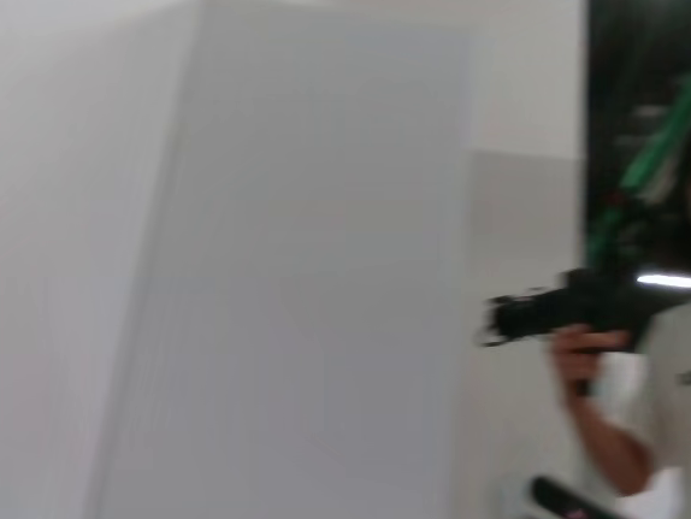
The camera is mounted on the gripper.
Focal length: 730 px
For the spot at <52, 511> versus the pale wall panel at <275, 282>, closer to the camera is the spot at <52, 511>.
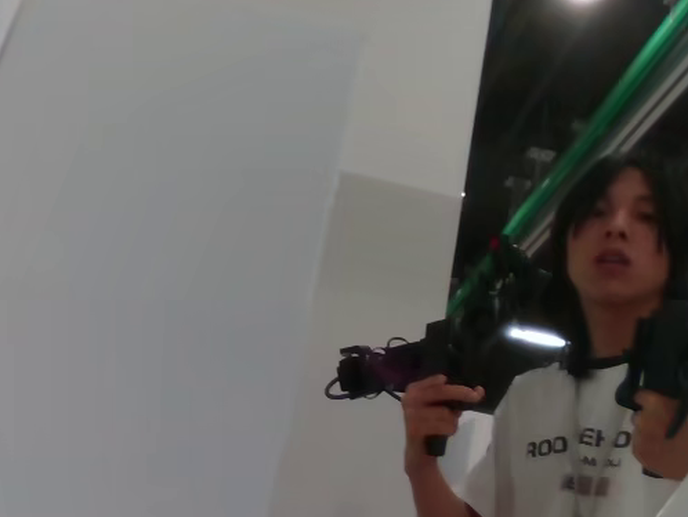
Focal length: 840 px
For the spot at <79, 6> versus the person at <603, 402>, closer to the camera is the spot at <79, 6>.
